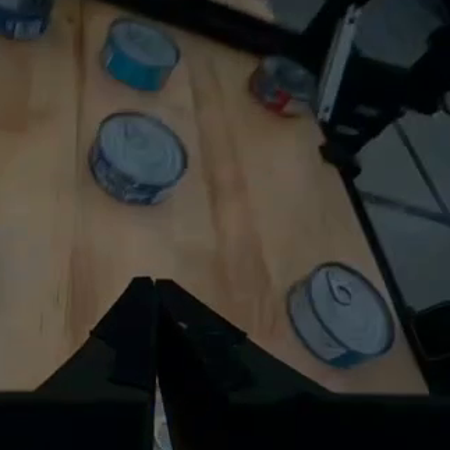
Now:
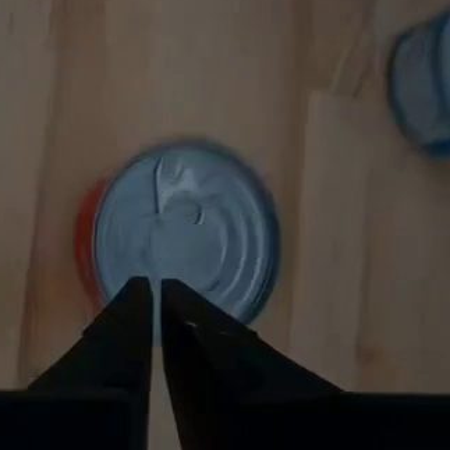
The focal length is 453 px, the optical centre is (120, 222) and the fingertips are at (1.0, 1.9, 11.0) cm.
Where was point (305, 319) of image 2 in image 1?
out of view
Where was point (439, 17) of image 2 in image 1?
[308, 276]
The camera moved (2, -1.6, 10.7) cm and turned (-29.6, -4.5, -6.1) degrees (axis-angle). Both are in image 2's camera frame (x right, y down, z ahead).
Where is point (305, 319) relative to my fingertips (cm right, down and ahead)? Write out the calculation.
Match in image 1: out of view, so can't triangulate
Estimated depth: about 23.8 cm
Right of the camera = (x - centre x) * depth / focal length = (305 - 120) * 23.8 / 453 = 9.7 cm
Down from the camera = (y - centre y) * depth / focal length = (319 - 222) * 23.8 / 453 = 5.1 cm
From the fingertips = (right, down, depth) - fingertips = (9.7, 5.1, 23.8) - (1.0, 1.9, 11.0) = (8.7, 3.2, 12.8) cm
Would closing now pinch that exact spot? no
